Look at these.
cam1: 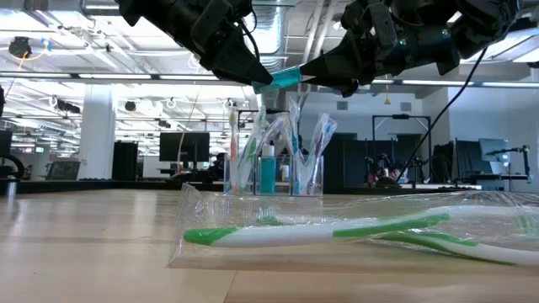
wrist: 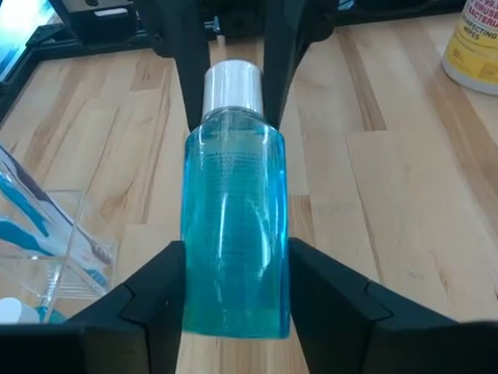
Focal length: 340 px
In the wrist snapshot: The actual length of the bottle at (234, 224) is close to 9.0 centimetres.
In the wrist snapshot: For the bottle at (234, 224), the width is 3.3 centimetres.
